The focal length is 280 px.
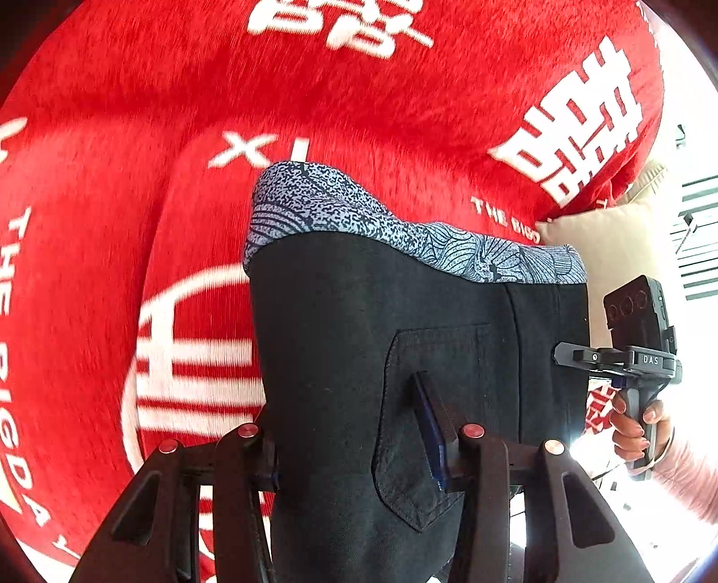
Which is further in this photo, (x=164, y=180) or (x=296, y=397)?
(x=164, y=180)

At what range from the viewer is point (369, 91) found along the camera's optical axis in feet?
0.734

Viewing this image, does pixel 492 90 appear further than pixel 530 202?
No

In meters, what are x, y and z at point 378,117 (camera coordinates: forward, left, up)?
(0.267, -0.019, 0.217)

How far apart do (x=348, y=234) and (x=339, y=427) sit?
6.7cm

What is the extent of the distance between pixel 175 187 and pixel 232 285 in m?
0.129

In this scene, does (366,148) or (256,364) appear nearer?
(256,364)

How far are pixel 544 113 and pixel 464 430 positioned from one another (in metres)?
0.415

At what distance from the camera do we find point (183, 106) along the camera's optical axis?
188mm

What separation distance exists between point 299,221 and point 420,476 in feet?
0.371

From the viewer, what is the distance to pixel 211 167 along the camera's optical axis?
21.8 cm

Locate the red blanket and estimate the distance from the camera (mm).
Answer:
(404, 99), 235 mm

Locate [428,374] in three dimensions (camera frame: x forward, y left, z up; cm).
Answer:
(11.5, -2.9, -3.0)

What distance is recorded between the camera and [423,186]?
325mm

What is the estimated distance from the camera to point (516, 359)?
16.4 centimetres

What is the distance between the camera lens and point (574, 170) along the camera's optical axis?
36.7 cm

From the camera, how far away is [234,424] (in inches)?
6.77

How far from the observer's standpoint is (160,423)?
15.4cm
